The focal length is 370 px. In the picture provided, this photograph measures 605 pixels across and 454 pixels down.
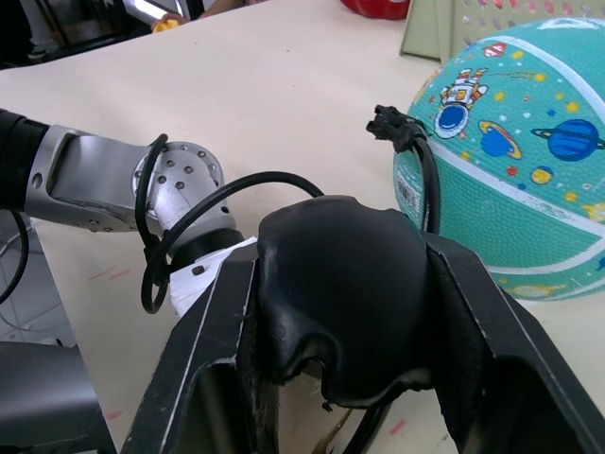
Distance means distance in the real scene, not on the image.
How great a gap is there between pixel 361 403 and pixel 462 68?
204 mm

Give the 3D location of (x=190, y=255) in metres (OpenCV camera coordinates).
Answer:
(-0.065, 0.019, 0.213)

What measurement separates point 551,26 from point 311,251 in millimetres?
210

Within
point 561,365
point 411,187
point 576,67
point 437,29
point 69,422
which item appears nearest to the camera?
point 561,365

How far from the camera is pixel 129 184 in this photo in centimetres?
23.7

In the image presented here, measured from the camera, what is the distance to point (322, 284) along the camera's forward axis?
6.6cm

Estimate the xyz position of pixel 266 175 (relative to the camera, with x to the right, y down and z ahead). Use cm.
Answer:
(-1.9, -2.5, 19.4)

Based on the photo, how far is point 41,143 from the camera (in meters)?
0.22

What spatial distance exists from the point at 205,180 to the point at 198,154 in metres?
0.02

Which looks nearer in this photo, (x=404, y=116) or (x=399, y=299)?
(x=399, y=299)

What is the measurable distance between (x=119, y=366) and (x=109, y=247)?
11.7 centimetres

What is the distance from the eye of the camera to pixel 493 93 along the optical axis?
0.18 meters

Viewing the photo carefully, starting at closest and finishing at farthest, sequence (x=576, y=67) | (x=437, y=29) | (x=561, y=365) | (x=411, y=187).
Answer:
(x=561, y=365)
(x=576, y=67)
(x=411, y=187)
(x=437, y=29)

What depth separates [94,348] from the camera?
0.26m

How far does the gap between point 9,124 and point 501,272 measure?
0.972 ft

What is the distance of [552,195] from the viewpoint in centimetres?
16.9

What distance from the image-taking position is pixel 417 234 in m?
0.08

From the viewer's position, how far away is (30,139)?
8.58 inches

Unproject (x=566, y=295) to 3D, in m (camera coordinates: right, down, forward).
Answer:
(0.149, 0.041, 0.205)

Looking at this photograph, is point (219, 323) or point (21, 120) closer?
point (219, 323)

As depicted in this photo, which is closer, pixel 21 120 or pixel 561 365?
pixel 561 365

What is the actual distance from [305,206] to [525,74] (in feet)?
0.54

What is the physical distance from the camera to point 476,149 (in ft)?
0.61
